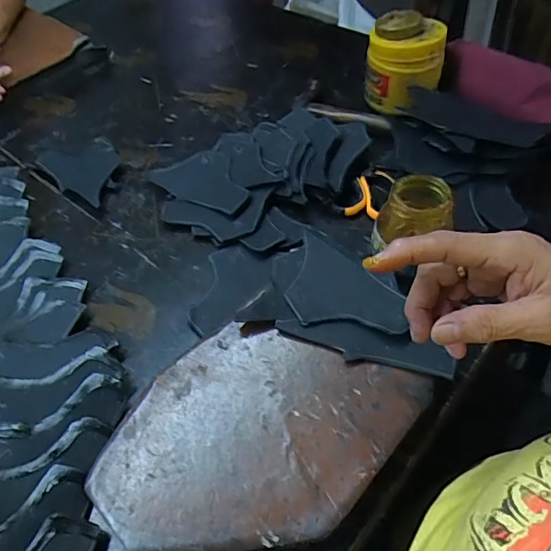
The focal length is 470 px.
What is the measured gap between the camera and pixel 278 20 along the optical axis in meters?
0.843

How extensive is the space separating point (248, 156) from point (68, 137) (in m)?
0.271

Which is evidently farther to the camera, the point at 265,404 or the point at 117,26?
the point at 117,26

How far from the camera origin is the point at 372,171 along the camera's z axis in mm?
538

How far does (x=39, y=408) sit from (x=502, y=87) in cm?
58.1

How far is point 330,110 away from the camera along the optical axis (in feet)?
1.998

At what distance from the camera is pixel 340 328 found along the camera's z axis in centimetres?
39.3

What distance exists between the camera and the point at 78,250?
0.515 meters

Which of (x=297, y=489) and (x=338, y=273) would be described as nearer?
(x=297, y=489)

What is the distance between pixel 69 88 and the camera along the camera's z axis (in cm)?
73.9

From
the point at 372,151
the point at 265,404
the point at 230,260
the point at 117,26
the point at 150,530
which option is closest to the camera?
the point at 150,530

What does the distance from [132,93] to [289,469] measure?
0.621m

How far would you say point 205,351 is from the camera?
39.9 cm

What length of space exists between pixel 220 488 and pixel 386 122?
1.466ft

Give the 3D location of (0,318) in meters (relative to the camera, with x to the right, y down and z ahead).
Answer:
(-0.257, 0.040, 0.441)

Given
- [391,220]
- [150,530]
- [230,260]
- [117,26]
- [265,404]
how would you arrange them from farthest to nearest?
[117,26] → [230,260] → [391,220] → [265,404] → [150,530]

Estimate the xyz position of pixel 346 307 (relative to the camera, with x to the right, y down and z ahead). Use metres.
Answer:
(0.060, 0.028, 0.403)

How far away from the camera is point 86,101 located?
718 millimetres

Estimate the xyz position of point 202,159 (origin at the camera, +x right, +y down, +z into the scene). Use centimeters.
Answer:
(-8.9, -14.0, 57.2)

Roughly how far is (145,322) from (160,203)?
0.166m

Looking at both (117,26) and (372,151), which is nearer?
(372,151)

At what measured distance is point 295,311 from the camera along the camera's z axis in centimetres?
40.7

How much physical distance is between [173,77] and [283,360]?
0.583 m
